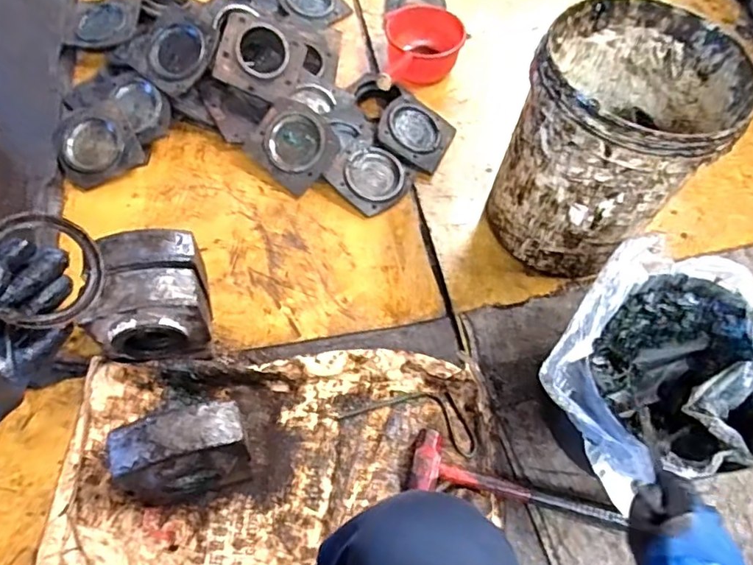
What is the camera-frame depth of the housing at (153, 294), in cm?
76.9
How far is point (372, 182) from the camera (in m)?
1.001
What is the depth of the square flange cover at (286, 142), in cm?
100.5
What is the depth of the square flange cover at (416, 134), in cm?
105.2
